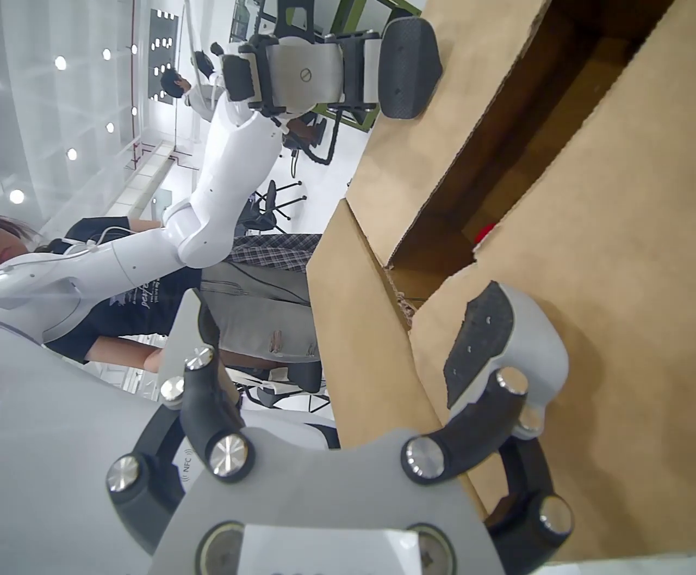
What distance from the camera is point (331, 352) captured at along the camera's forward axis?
268 millimetres

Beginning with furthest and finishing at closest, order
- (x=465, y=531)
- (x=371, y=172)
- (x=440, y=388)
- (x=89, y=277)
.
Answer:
(x=89, y=277) > (x=371, y=172) > (x=440, y=388) > (x=465, y=531)

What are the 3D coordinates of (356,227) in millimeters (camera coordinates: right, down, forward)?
(19, -51, 260)

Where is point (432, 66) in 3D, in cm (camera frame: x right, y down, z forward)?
(6.5, -14.6, 16.7)

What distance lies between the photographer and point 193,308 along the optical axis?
9.9cm

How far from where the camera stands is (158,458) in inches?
2.70

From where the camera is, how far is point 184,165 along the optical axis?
549.9cm

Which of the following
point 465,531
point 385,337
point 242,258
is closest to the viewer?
point 465,531

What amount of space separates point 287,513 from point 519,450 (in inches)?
2.60

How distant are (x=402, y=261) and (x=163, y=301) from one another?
0.69 m

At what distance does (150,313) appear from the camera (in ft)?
2.23

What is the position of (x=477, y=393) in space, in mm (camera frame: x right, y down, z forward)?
(40, 32, 71)

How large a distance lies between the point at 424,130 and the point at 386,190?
0.181ft

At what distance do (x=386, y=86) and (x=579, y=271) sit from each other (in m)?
0.18

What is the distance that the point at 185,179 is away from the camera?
5.53 metres

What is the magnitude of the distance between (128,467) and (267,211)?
11.204ft

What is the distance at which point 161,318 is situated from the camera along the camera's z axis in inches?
27.14

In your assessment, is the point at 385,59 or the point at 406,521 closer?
the point at 406,521

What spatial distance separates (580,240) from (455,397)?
7.6 centimetres

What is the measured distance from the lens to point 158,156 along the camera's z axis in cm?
556.5

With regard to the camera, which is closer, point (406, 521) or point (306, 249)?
point (406, 521)

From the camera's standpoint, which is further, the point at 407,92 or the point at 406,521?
the point at 407,92

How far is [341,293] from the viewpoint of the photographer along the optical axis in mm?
266
